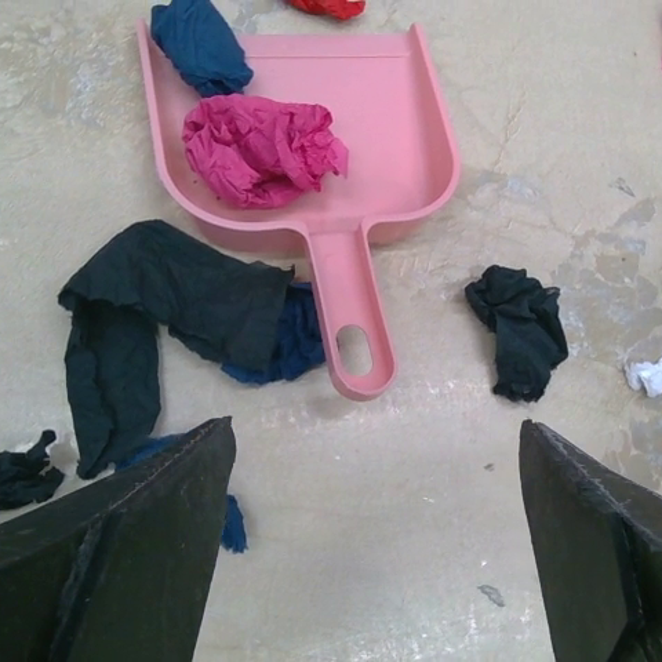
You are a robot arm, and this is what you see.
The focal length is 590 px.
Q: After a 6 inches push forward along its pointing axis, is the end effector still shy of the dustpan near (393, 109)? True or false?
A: true
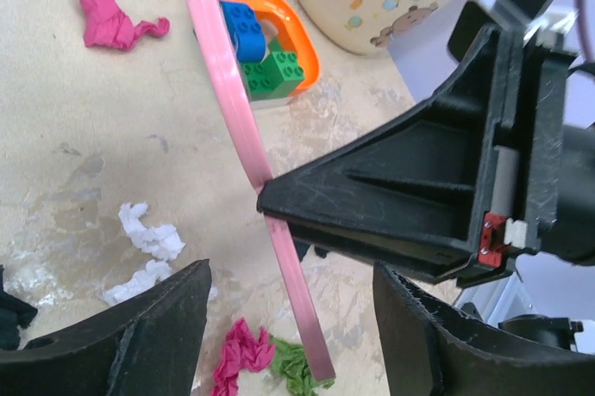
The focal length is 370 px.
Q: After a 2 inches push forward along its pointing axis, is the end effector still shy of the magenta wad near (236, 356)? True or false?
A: false
